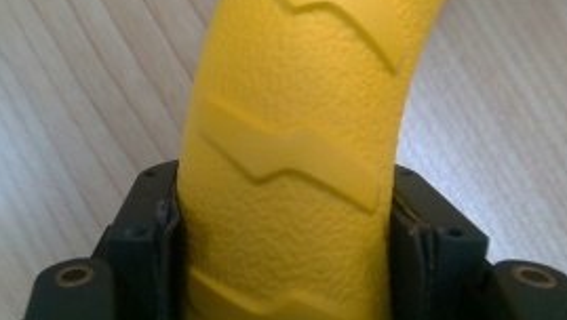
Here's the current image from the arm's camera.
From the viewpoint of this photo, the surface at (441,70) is 12.8 cm away.
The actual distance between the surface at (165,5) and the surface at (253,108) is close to 8.4 cm.
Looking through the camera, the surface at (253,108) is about 6.1 cm away.
